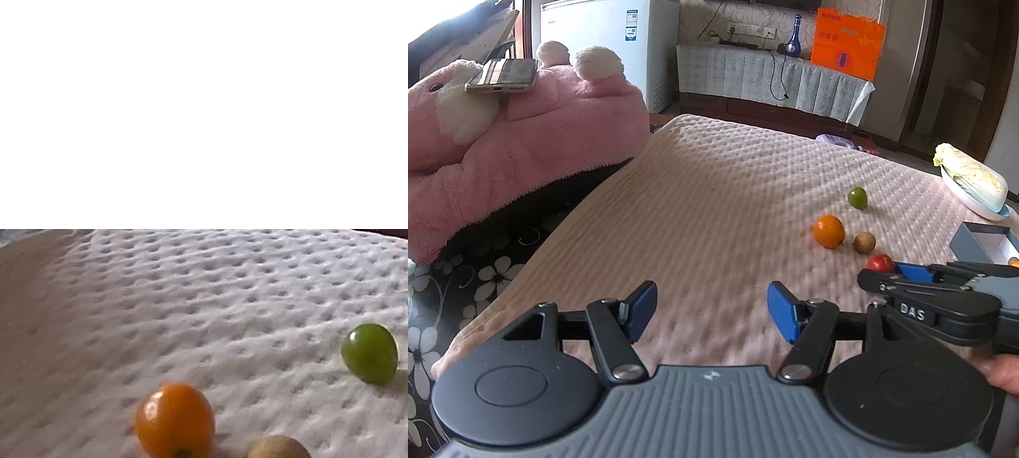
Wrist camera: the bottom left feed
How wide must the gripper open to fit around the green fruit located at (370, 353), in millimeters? 29 mm
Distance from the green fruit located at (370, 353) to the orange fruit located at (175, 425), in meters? 0.102 m
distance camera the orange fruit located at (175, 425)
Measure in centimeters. 19.9 cm
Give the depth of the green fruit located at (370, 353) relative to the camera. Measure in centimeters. 24.4 cm
